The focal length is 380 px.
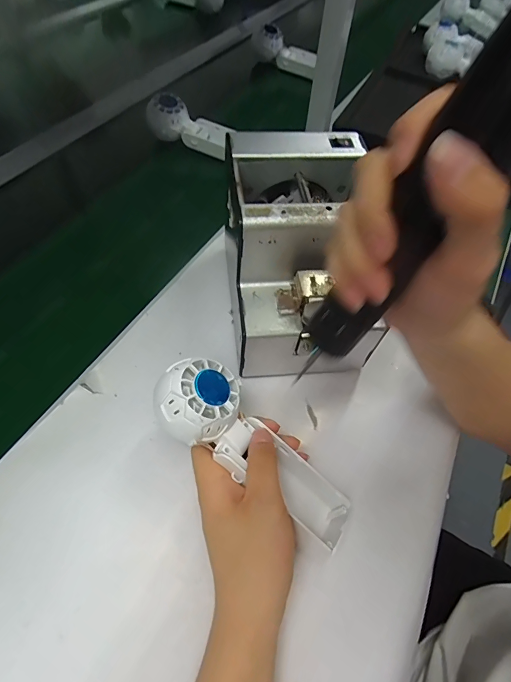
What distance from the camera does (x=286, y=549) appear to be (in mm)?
234

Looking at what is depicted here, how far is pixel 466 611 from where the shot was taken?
15.97 inches

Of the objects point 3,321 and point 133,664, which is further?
point 3,321

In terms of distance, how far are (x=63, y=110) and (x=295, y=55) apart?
1026 millimetres

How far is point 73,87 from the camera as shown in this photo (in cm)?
135.2

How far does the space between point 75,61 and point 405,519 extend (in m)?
1.61

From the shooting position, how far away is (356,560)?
0.997ft

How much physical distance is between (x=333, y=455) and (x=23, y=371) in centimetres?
34.8

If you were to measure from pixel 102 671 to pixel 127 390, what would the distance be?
0.20 m

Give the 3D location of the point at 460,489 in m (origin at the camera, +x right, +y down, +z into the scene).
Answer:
(0.594, 0.432, 1.106)

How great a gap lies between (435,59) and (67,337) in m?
0.85

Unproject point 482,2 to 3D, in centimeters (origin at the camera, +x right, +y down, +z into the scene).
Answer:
(63.2, -94.2, 106.1)

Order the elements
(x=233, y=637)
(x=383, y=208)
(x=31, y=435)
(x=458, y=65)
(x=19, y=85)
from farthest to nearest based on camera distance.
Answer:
(x=19, y=85), (x=458, y=65), (x=31, y=435), (x=233, y=637), (x=383, y=208)

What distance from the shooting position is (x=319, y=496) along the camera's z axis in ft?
1.00

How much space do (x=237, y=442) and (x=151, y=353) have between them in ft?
0.49

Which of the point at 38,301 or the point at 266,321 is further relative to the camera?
the point at 38,301

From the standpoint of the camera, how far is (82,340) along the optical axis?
465 millimetres

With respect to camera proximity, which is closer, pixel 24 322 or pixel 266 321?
pixel 266 321

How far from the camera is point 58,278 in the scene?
46.5 centimetres

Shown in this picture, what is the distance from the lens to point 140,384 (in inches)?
14.27

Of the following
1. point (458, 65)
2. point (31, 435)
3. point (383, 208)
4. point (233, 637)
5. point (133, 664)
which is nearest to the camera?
point (383, 208)

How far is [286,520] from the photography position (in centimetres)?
24.2

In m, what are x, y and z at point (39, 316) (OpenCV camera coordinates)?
(-0.255, -0.029, 0.450)
